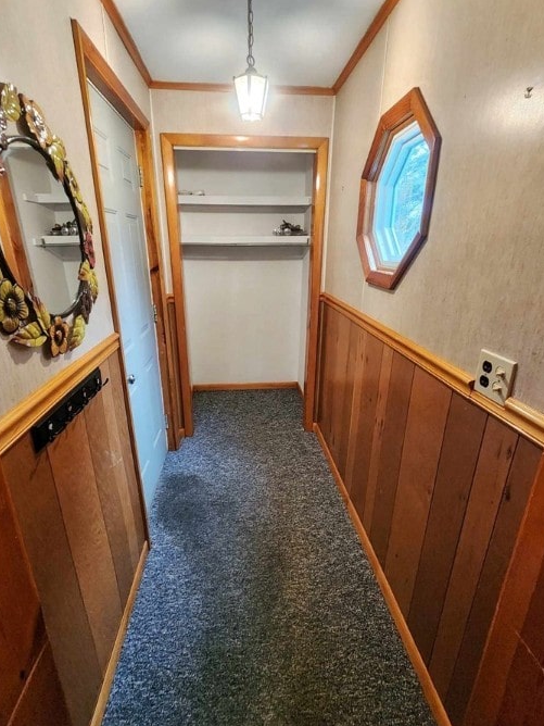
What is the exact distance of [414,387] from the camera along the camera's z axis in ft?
4.03

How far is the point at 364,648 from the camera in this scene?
1310 mm

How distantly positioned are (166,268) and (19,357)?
171 cm

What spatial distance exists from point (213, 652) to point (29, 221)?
1.58 meters

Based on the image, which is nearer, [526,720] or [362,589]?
[526,720]

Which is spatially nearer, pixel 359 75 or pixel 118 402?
pixel 118 402

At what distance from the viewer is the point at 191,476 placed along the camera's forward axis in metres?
2.23

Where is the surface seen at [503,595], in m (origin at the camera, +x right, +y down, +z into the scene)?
(0.43, 0.43, 0.63)

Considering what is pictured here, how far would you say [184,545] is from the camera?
68.5 inches

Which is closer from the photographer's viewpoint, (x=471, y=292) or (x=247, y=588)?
(x=471, y=292)

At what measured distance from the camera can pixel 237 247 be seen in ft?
9.94

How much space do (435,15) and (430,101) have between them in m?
0.25

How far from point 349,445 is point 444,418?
96 cm

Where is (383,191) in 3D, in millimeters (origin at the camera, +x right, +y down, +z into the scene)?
(537, -825, 1633)

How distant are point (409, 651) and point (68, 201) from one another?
1967mm

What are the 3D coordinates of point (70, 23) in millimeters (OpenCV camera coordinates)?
(-637, -1067, 1035)

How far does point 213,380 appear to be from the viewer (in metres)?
3.49

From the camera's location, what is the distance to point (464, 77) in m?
0.95

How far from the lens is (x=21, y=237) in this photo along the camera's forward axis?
0.77m

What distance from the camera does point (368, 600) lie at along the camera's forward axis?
58.6 inches

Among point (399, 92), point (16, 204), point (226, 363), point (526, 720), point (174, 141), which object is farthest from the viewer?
point (226, 363)

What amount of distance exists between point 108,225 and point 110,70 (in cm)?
61

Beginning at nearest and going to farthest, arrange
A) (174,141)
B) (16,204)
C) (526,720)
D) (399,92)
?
(526,720)
(16,204)
(399,92)
(174,141)
